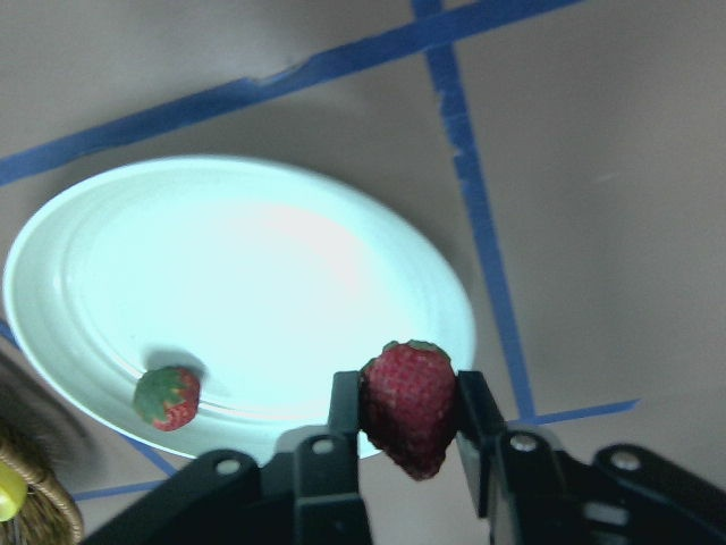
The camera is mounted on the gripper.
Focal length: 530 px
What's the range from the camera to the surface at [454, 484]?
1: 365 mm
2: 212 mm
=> 1
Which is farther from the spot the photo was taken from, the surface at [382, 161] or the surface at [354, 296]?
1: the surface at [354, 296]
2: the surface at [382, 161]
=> 1
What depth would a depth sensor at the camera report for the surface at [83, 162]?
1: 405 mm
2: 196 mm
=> 2
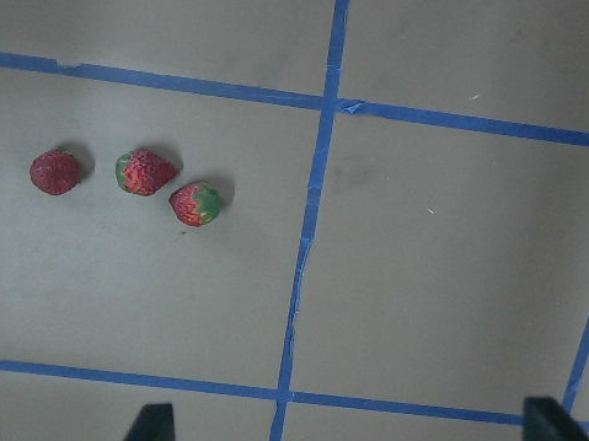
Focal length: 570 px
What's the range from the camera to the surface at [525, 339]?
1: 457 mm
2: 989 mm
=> 1
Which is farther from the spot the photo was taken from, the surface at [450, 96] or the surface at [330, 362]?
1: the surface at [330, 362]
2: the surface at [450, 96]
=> 1
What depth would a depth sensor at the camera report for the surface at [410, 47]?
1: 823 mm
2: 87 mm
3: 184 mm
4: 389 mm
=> 4
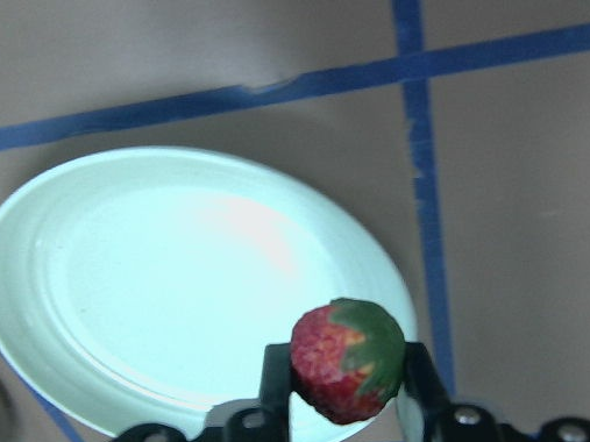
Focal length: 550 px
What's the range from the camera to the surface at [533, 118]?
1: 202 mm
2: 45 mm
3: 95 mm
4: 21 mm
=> 1
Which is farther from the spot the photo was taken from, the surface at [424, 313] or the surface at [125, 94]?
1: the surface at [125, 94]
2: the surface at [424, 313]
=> 2
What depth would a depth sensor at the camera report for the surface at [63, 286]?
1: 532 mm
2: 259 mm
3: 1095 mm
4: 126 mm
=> 2
